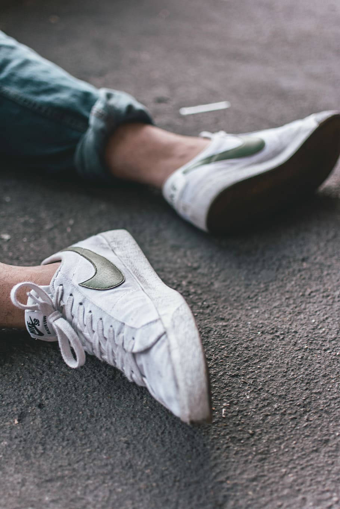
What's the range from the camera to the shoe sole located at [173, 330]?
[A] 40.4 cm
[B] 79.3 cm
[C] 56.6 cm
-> B
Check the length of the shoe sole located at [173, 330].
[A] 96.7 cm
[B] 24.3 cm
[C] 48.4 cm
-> B
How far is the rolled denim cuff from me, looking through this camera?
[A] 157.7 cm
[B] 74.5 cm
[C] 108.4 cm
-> C
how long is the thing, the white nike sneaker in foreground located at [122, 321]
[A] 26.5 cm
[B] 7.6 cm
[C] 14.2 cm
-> A
